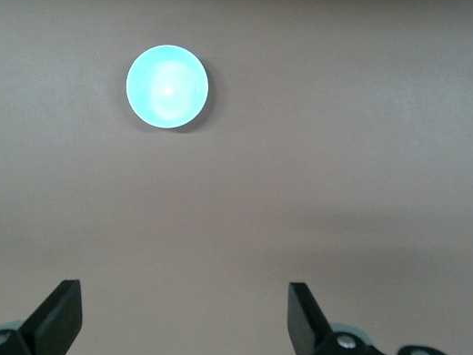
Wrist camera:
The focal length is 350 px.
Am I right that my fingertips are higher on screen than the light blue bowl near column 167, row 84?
no
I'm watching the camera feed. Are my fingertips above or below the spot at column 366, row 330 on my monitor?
above
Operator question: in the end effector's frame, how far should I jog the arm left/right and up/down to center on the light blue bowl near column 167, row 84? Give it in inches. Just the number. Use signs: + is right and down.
-2.1, -5.4
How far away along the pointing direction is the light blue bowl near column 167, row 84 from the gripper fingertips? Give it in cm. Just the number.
40.7
